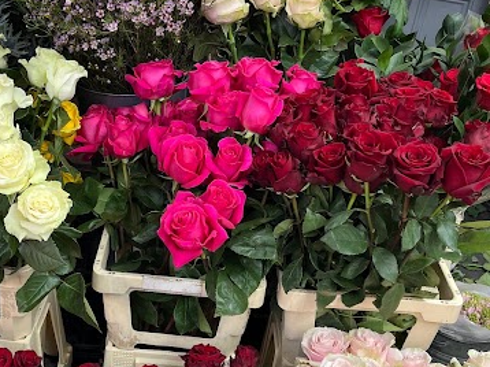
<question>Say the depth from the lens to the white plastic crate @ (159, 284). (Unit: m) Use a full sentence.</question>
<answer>The camera is separated from the white plastic crate @ (159, 284) by 1.47 metres.</answer>
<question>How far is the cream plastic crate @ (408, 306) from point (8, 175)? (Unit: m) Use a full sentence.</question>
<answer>From the cream plastic crate @ (408, 306) to point (8, 175) it is 0.62 metres.</answer>
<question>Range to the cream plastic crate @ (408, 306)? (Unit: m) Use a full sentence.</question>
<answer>The camera is separated from the cream plastic crate @ (408, 306) by 1.51 metres.</answer>
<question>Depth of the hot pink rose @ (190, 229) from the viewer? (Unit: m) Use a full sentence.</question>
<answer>The hot pink rose @ (190, 229) appears at a camera distance of 1.31 metres.</answer>
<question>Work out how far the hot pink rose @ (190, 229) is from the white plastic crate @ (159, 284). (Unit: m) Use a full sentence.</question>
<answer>Going straight from the hot pink rose @ (190, 229) to the white plastic crate @ (159, 284) covers 0.19 metres.</answer>
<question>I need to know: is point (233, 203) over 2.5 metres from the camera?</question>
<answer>no</answer>
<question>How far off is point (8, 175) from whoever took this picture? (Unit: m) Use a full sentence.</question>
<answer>The range from the camera to point (8, 175) is 1.32 metres.</answer>
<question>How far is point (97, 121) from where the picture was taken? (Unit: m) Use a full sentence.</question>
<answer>The distance between the lens and point (97, 121) is 1.48 metres.</answer>
